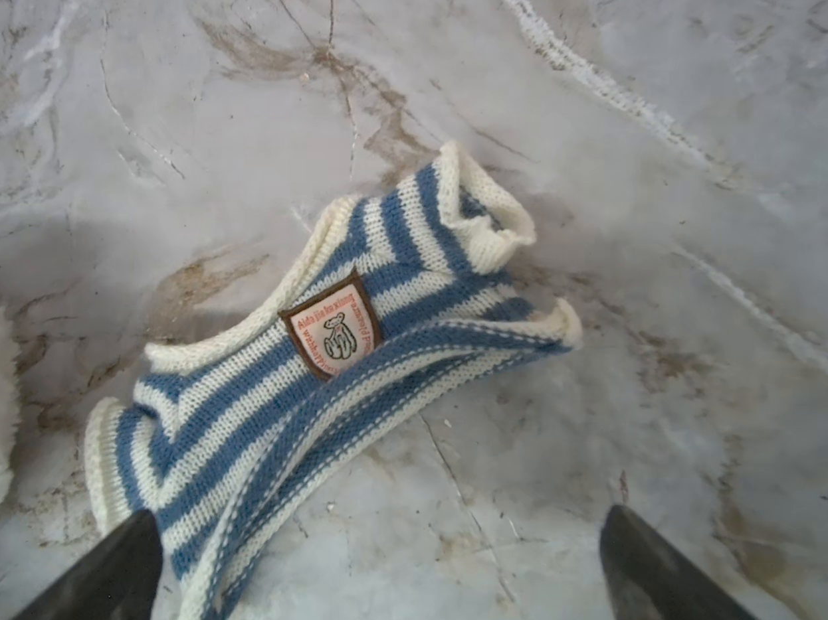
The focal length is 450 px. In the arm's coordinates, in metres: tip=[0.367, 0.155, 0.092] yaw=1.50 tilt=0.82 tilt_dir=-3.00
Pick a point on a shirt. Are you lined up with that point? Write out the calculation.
Shirt: at (307, 366)
Going straight down, the gripper lands at: (424, 491)
Gap right in the image ~ -0.043 m
Gap up in the image ~ 0.043 m
Image right, in the arm's axes = (cos(yaw), sin(yaw)) = (cos(1.50), sin(1.50)) = (0.071, 0.997)
Image up, in the arm's axes = (-sin(yaw), cos(yaw)) = (-0.997, 0.071)
Move = gap right * image right + gap up * image up = -0.043 * (0.071, 0.997) + 0.043 * (-0.997, 0.071) = (-0.046, -0.040) m
Goal = tip + move = (0.367, 0.155) + (-0.046, -0.040) = (0.321, 0.115) m
Length of the move = sqrt((-0.046)**2 + (-0.040)**2) = 0.061 m
Lined up (within 0.02 m)? 0.061 >= 0.02, so no
